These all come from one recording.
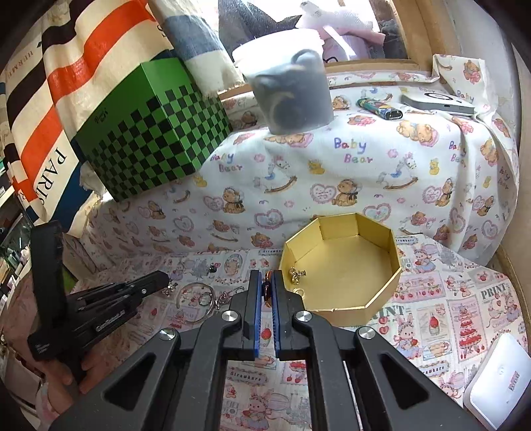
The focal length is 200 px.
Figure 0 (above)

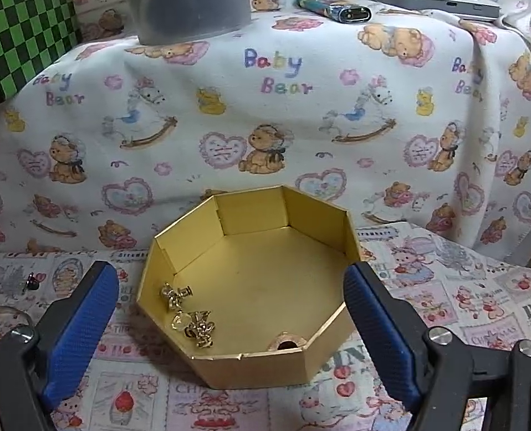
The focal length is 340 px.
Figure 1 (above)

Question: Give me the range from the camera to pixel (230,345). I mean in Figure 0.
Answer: 6.7 centimeters

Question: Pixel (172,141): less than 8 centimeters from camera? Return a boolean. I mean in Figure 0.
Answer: False

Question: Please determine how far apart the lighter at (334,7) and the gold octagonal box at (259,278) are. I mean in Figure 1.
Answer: 18.0 centimeters

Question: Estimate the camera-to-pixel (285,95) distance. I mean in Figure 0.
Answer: 16.8 centimeters

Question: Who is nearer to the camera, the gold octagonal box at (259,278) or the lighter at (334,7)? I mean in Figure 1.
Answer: The lighter

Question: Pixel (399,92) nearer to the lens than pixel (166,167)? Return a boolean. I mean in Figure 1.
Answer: True

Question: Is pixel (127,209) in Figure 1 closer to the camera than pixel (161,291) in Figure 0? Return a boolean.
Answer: True

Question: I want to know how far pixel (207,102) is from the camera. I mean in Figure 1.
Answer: 18.3 centimeters

